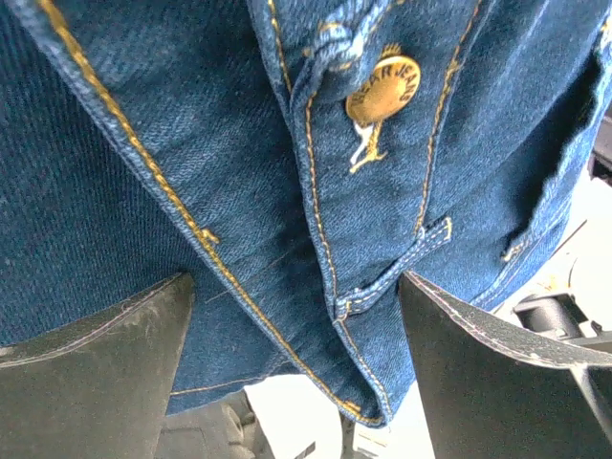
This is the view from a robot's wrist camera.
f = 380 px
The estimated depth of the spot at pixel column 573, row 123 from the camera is 160 mm.
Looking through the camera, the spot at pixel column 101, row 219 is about 113 mm away.
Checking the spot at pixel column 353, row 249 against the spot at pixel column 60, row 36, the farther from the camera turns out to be the spot at pixel column 353, row 249.
